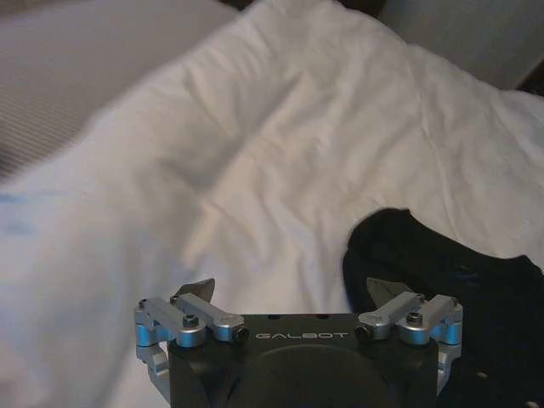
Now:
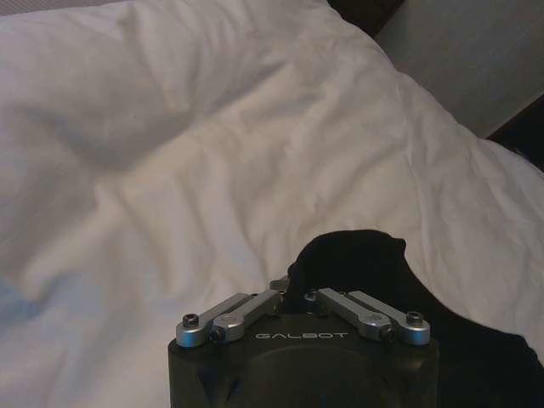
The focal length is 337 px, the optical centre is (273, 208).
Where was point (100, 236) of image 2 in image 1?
[213, 231]
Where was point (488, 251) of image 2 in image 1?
[513, 199]
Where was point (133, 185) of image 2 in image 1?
[219, 196]
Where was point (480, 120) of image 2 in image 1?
[508, 68]
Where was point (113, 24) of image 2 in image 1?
[181, 87]
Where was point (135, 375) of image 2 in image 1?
[254, 309]
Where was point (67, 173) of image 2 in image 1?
[186, 195]
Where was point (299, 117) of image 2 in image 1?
[322, 118]
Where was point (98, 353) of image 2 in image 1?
[230, 298]
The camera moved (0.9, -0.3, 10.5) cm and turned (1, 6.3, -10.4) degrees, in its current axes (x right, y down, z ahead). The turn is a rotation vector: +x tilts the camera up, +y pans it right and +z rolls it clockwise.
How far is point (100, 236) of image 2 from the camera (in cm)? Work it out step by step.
In image 1: (213, 231)
Lens distortion: small
Without the rotation = (213, 231) rotated by (-1, -6.3, 10.4) degrees = (170, 223)
Disparity in x = 170 - 100 = 70 px
Pixels from centre = 170 - 273 = -103 px
Depth = (focal length * move right - pixels from centre * move ahead) / disparity = (337 * 0.9 - (-103) * 10.5) / 70 = (303.3 - (-1081.5)) / 70 = 1384.8 / 70 = 19.8 cm
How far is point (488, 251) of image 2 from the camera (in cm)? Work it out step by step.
In image 1: (513, 199)
Lens distortion: small
Without the rotation = (513, 199) rotated by (-1, -6.3, 10.4) degrees = (459, 243)
Disparity in x = 459 - 488 = -29 px
Pixels from centre = 459 - 273 = 186 px
Depth = (focal length * move right - pixels from centre * move ahead) / disparity = (337 * 0.9 - 186 * 10.5) / (-29) = (303.3 - 1953) / (-29) = -1649.7 / (-29) = 56.9 cm
